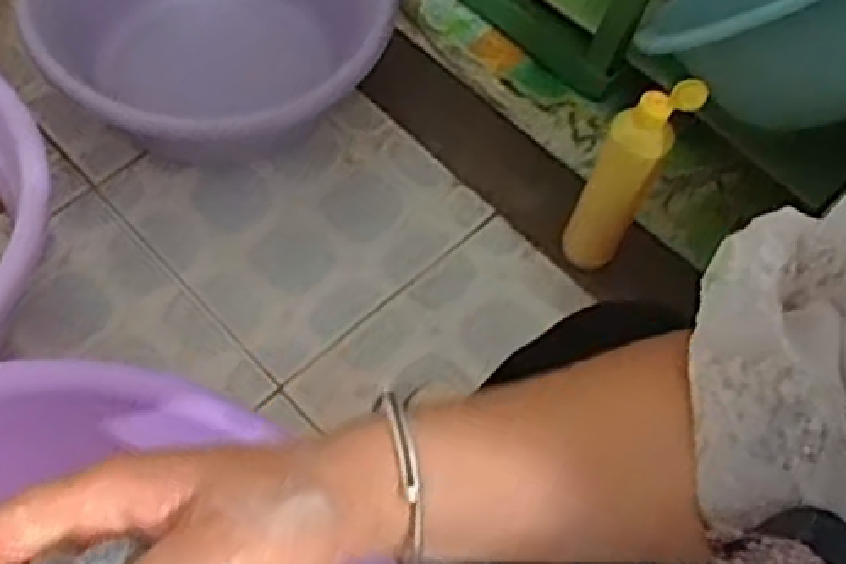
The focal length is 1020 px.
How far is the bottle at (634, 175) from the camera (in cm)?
91.8
